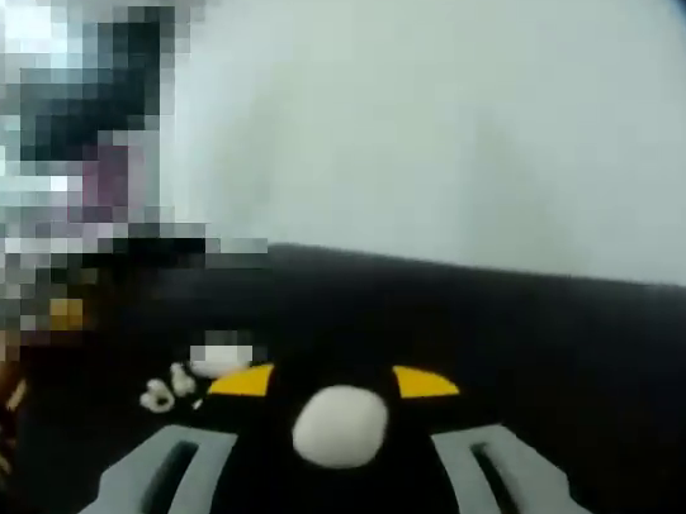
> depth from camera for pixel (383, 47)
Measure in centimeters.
45 cm
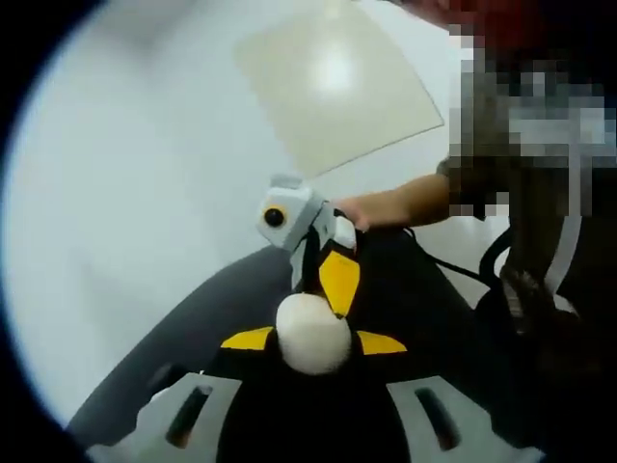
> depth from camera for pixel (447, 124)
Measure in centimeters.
56 cm
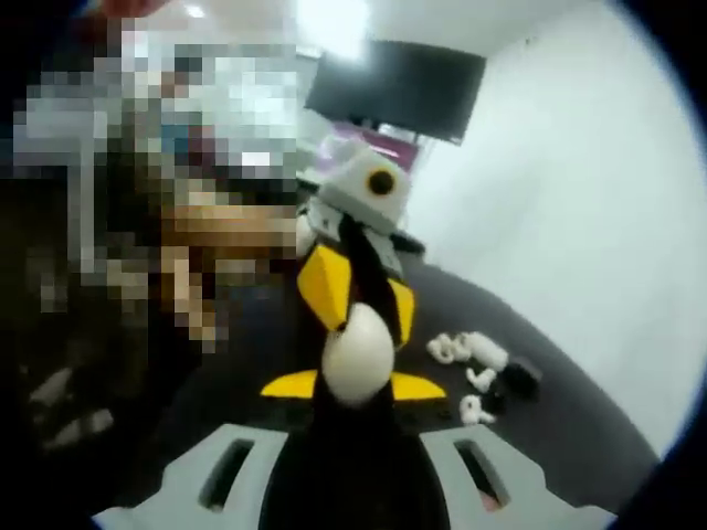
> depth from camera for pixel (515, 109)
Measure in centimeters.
67 cm
